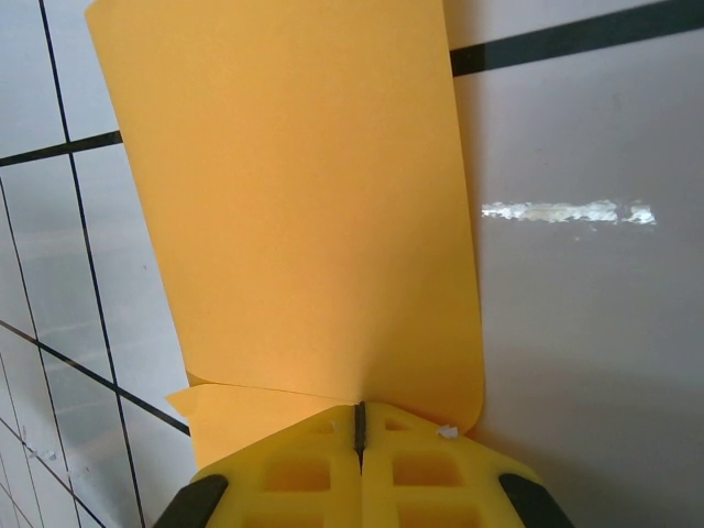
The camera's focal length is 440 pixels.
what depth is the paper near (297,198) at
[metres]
0.091 metres

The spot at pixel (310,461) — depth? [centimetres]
7.0 centimetres

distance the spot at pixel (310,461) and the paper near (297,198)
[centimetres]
5.0 centimetres

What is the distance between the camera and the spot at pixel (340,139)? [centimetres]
8.0 centimetres

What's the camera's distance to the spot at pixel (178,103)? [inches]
4.2 inches

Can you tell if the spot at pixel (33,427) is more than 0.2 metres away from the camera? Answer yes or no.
yes

